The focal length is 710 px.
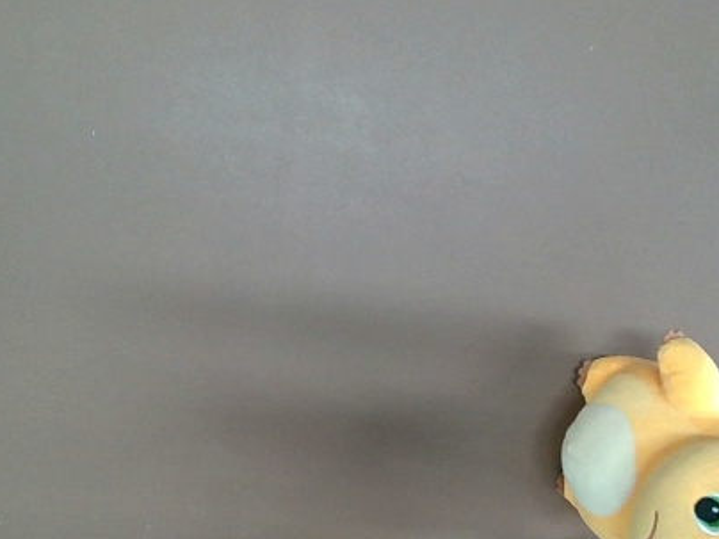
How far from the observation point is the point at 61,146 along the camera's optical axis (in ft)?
1.811

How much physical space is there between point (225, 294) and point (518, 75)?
0.286m

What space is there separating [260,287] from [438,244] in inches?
5.80

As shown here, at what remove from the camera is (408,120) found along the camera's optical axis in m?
0.559

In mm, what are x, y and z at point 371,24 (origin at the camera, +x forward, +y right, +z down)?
(551, 9, -185)

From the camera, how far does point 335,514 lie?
1.970 feet

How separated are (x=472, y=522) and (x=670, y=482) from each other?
0.219 meters

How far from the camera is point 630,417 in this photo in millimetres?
501

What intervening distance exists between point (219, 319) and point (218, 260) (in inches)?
1.90

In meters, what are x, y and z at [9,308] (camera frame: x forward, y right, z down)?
(0.566, -0.282, 0.032)

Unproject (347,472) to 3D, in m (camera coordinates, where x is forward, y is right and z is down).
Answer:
(0.596, -0.010, 0.175)

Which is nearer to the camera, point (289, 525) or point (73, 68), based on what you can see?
point (73, 68)

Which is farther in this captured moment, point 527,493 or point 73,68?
point 527,493

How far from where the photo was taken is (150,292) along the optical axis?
569 millimetres

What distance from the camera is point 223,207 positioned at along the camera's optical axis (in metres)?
0.562

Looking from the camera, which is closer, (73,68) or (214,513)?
(73,68)

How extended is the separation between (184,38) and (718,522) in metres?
0.506

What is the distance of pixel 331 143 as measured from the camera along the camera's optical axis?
55.9 cm

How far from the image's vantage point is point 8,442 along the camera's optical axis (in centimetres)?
58.1

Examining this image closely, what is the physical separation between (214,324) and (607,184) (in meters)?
0.334

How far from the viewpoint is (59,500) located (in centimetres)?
58.9
